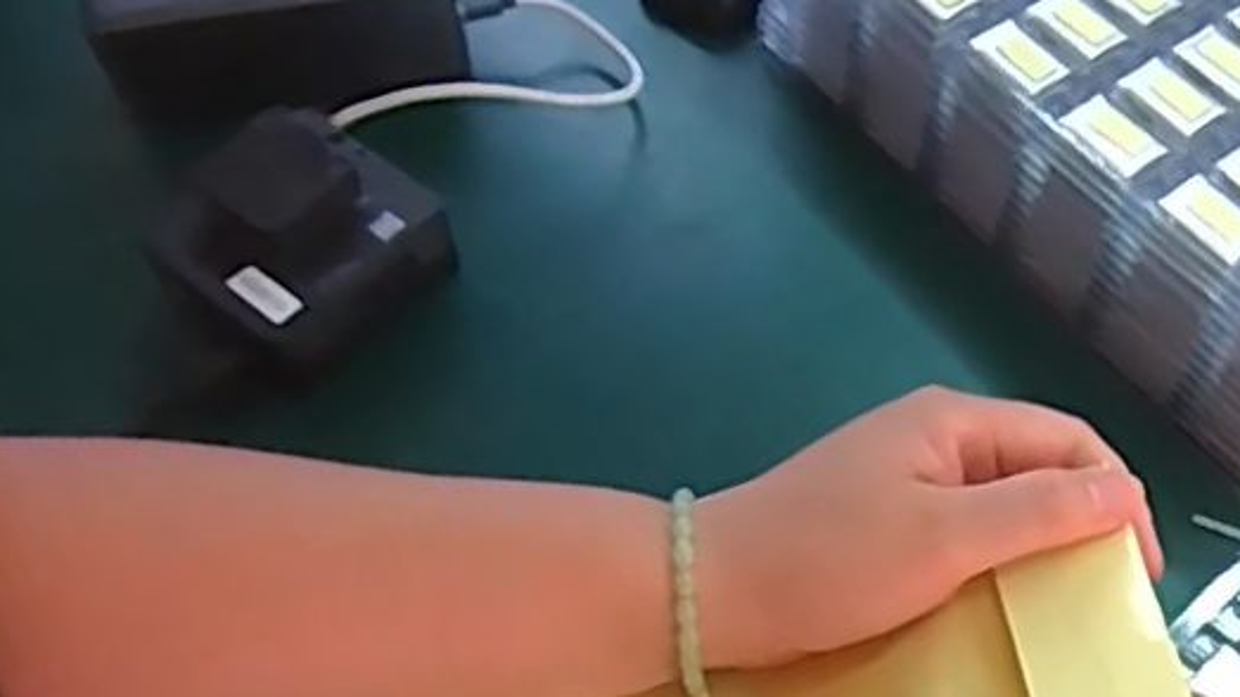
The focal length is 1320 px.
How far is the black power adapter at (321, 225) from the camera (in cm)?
44.8
